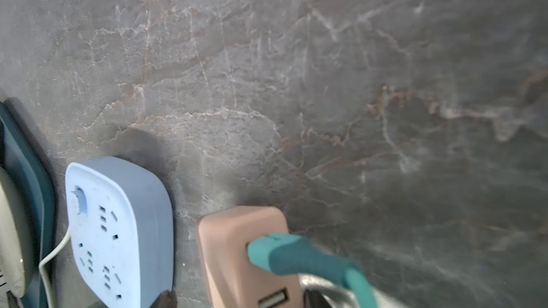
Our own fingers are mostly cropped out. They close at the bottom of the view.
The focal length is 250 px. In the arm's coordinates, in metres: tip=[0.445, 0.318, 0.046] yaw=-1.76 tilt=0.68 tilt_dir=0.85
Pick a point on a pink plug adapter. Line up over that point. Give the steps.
Pink plug adapter: at (246, 267)
Going straight down, the gripper lands at: (241, 303)
Offset right in the picture ≈ 0.002 m
Offset up in the picture ≈ 0.013 m
Picture right, in the arm's axes = (cos(yaw), sin(yaw)) = (cos(-1.76), sin(-1.76)) = (-0.188, -0.982)
Picture up, in the arm's axes = (-sin(yaw), cos(yaw)) = (0.982, -0.188)
Move = offset right * picture right + offset up * picture up = 0.002 * (-0.188, -0.982) + 0.013 * (0.982, -0.188) = (0.012, -0.004) m
Target = tip + move = (0.445, 0.318) + (0.012, -0.004) = (0.457, 0.314) m
Distance to move = sqrt(0.012^2 + (-0.004)^2) = 0.013 m
Lined up already (within 0.02 m)? 0.013 < 0.02, so yes
